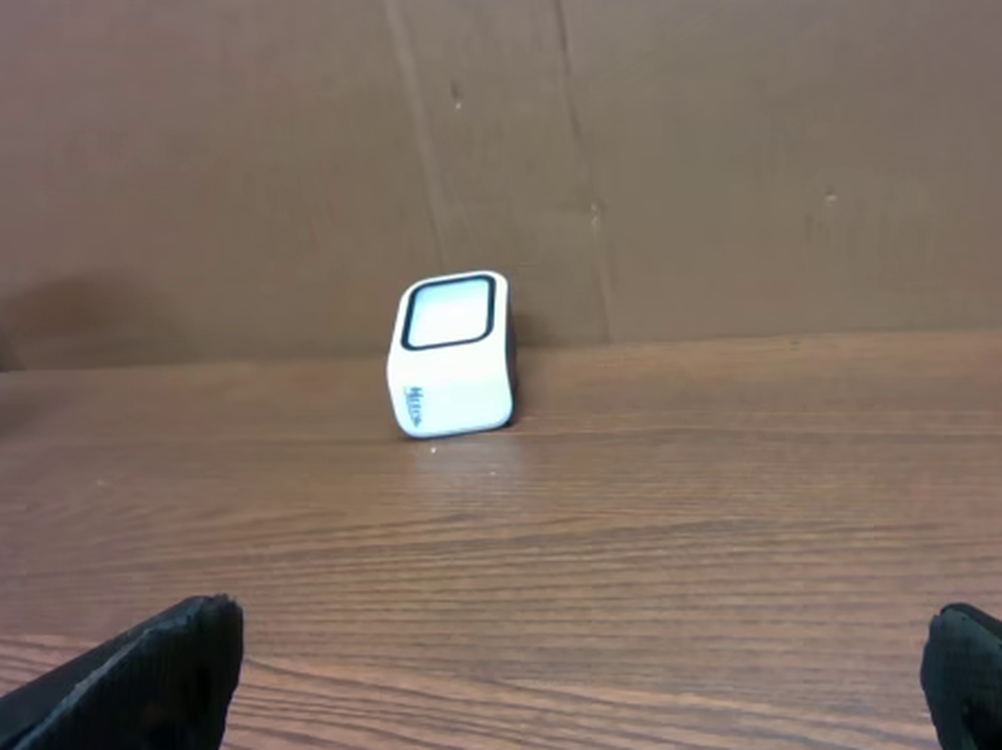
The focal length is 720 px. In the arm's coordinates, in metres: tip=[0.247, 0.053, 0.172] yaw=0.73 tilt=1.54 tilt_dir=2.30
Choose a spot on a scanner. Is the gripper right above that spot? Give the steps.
Scanner: pixel (455, 358)
Where the gripper would land: below the image
Error right in the image ≈ -0.116 m
Error up in the image ≈ 0.398 m
Image right, in the arm's axes = (cos(yaw), sin(yaw)) = (cos(0.73), sin(0.73)) = (0.745, 0.667)
Image up, in the arm's axes = (-sin(yaw), cos(yaw)) = (-0.667, 0.745)
Move = error right × image right + error up × image up = -0.116 × (0.745, 0.667) + 0.398 × (-0.667, 0.745) = (-0.352, 0.219) m
Goal = tip + move = (0.247, 0.053) + (-0.352, 0.219) = (-0.105, 0.272) m
Distance to move = √((-0.352)² + 0.219²) = 0.415 m
Lined up (within 0.02 m)? 0.415 ≥ 0.02, so no
